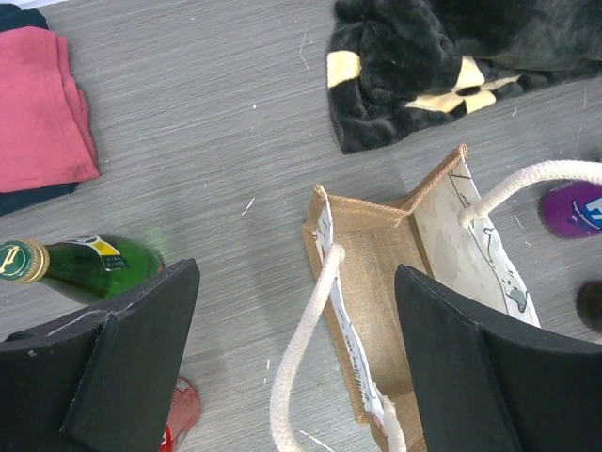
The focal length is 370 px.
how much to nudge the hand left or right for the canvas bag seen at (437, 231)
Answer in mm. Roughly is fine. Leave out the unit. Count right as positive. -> 131
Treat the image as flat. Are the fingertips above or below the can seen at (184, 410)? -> Above.
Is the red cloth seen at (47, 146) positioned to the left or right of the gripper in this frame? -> left
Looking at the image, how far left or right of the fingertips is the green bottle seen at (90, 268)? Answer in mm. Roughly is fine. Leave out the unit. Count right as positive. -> -157
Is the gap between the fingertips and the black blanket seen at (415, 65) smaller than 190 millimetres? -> No.
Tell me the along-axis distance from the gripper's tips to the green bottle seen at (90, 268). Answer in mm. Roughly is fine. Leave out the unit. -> 69
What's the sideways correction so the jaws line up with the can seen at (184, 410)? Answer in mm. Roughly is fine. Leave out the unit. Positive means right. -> -105
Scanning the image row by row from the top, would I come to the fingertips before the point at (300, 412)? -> Yes.
